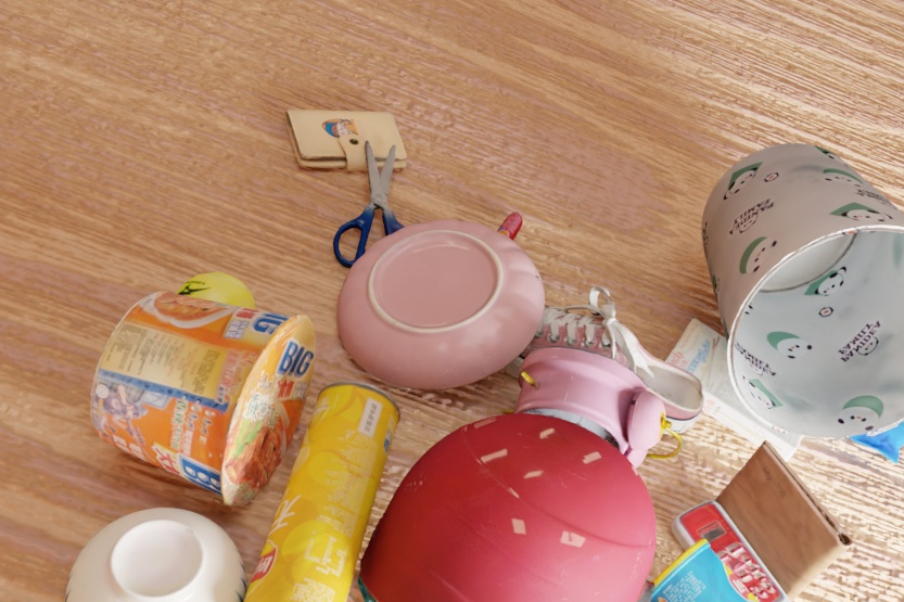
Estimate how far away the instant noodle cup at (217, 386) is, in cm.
74.6
